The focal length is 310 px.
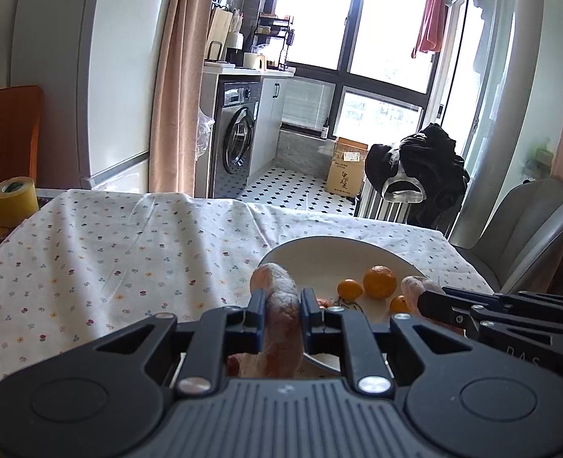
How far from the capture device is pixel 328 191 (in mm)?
2554

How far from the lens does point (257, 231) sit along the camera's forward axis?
0.437 meters

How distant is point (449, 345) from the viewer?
74 mm

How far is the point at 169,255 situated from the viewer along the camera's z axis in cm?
35.1

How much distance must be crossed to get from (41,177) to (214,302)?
0.978 meters

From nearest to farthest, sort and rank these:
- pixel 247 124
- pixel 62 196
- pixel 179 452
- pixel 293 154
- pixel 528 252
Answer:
pixel 179 452, pixel 62 196, pixel 528 252, pixel 247 124, pixel 293 154

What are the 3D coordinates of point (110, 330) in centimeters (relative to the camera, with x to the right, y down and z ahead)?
(-15.5, 9.3, 23.7)

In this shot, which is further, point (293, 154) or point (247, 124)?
point (293, 154)

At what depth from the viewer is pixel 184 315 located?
0.914 ft

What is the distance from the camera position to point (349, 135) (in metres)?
2.727

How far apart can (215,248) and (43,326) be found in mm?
226

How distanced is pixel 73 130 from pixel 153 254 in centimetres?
71.0

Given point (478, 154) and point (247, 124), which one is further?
point (247, 124)

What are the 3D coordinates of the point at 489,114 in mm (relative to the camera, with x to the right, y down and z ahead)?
(1013, -550, 1163)

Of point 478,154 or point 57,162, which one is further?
point 478,154

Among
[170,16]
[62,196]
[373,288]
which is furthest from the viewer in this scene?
[170,16]

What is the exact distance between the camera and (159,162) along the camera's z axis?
1141 mm

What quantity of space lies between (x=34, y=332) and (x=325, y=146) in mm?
2719

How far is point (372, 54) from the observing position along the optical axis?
2284 mm

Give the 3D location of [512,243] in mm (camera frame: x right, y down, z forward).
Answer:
(890, 61, 934)

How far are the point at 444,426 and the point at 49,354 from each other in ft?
0.939

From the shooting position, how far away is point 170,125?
1.094 m

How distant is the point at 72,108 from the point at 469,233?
158.7 centimetres
